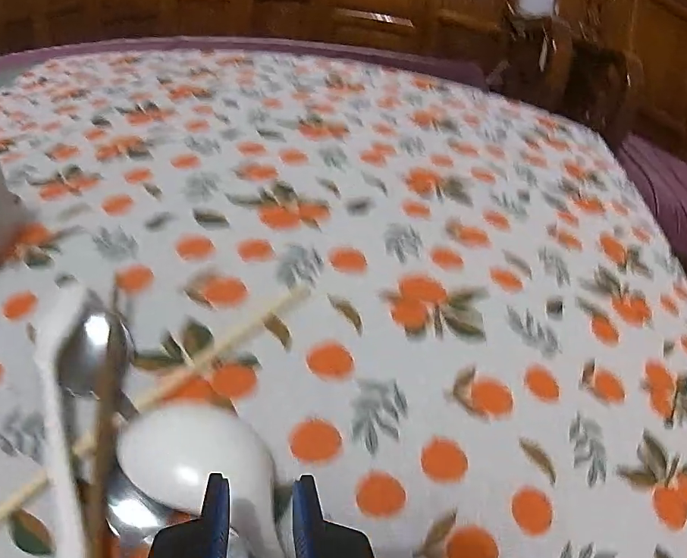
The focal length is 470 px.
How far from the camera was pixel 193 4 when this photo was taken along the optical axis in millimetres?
1129

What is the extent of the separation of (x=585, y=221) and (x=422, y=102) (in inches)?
9.11

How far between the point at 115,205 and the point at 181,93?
23.2cm

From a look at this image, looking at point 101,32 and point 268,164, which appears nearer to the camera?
point 268,164

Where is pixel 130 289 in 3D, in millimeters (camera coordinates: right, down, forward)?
(-112, 3, 230)

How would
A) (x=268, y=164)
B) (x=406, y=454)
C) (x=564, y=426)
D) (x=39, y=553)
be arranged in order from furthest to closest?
(x=268, y=164) > (x=564, y=426) > (x=406, y=454) > (x=39, y=553)

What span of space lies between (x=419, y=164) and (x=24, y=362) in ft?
1.04

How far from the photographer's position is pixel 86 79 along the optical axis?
0.51 m

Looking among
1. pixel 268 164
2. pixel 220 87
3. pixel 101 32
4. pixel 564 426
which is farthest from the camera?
pixel 101 32

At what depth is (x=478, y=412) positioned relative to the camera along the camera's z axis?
0.664 ft

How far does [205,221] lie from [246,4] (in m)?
1.12

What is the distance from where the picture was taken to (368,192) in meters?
0.33

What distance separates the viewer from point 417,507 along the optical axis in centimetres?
16.4

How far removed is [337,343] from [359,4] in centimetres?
115.6

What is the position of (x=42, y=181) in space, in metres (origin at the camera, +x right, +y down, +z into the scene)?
(-0.230, -0.089, 0.310)

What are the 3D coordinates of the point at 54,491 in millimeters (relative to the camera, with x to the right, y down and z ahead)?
(-109, 78, 139)

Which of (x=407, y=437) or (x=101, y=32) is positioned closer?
(x=407, y=437)

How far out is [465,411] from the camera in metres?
0.20

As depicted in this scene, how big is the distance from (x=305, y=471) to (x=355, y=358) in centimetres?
6.2

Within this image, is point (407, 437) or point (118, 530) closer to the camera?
point (118, 530)

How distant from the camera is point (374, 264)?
0.882 ft

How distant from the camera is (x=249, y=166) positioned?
340 mm

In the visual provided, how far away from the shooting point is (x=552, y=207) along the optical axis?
367mm
